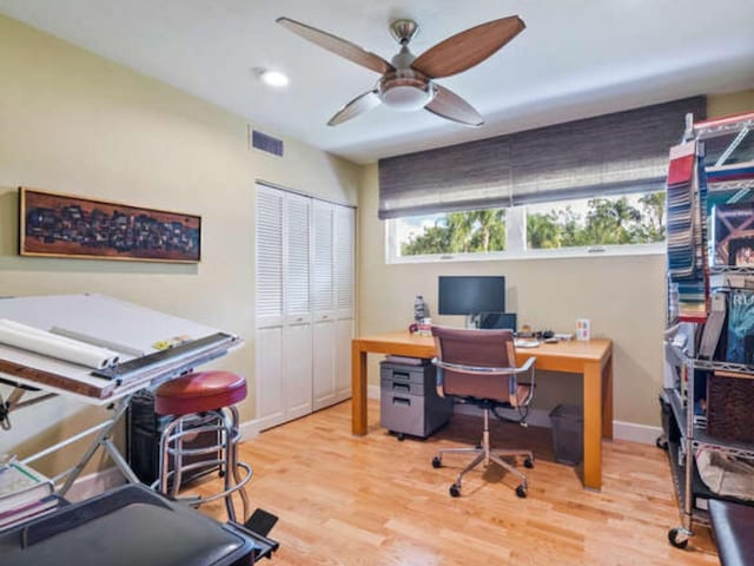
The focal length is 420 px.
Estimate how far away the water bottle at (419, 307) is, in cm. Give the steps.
Endpoints: (420, 295), (419, 323)
Physical span ≈ 25.2 cm
Apparent span = sqrt((420 - 419)^2 + (323 - 295)^2) = 28 px
Depth = focal length * physical span / apparent span = 420 * 25.2 / 28 = 378.0 cm
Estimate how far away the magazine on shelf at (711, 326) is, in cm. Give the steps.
Endpoints: (722, 291), (705, 359)
Physical span ≈ 31.6 cm
Apparent span = sqrt((722 - 705)^2 + (359 - 291)^2) = 70 px
Depth = focal length * physical span / apparent span = 420 * 31.6 / 70 = 189.6 cm
